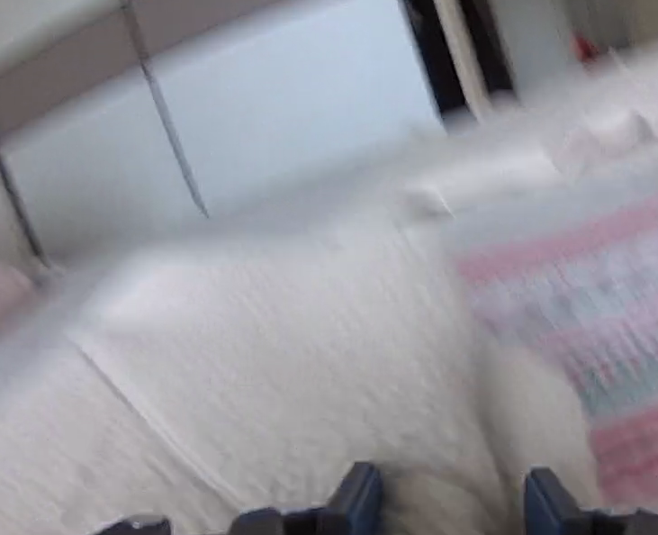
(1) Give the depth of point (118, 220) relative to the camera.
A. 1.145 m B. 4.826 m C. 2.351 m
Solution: C
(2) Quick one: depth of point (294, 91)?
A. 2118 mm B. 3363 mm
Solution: A
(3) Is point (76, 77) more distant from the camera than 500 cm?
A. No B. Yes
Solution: A
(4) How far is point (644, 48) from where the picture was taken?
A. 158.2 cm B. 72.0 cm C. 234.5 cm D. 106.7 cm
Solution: C
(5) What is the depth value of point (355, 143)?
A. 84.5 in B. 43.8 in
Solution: A
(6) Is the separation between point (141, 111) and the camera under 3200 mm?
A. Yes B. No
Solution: A
